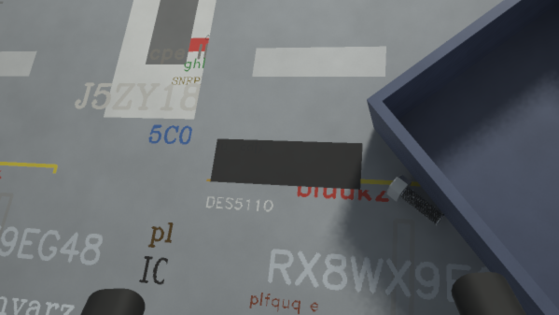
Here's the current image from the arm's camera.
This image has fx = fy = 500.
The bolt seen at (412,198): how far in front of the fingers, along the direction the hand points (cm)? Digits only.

20.1

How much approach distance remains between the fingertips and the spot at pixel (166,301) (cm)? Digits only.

19.6

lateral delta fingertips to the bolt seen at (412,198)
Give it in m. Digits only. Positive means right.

0.086

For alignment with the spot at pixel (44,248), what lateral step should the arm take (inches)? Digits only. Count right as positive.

-7.9

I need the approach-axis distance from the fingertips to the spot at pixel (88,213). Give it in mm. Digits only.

257

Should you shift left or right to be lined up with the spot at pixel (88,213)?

left

